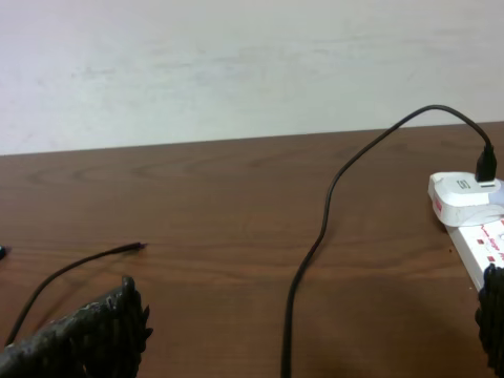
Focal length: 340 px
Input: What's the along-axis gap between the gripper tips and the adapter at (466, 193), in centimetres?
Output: 21.6 cm
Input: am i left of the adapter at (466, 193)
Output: Yes
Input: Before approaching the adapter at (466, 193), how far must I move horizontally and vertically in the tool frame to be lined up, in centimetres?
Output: Right 15.1 cm, down 6.6 cm
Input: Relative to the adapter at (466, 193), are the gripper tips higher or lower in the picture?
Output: Lower
